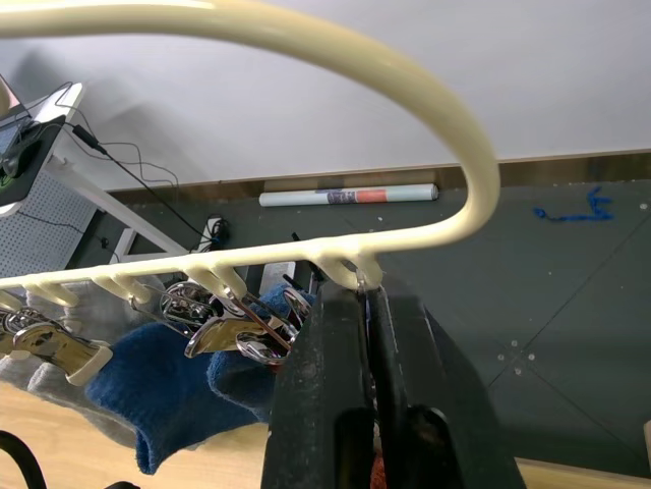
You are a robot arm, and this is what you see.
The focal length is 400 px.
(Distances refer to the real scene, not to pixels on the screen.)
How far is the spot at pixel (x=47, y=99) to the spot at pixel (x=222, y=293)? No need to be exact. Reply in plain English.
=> Estimated: 1232 millimeters.
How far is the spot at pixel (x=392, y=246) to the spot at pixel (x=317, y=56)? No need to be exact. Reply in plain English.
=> Estimated: 40 millimeters.
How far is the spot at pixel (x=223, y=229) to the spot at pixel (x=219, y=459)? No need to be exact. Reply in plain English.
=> Estimated: 1072 millimeters.
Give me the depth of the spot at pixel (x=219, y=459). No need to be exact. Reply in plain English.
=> The spot at pixel (x=219, y=459) sits about 343 millimeters away.
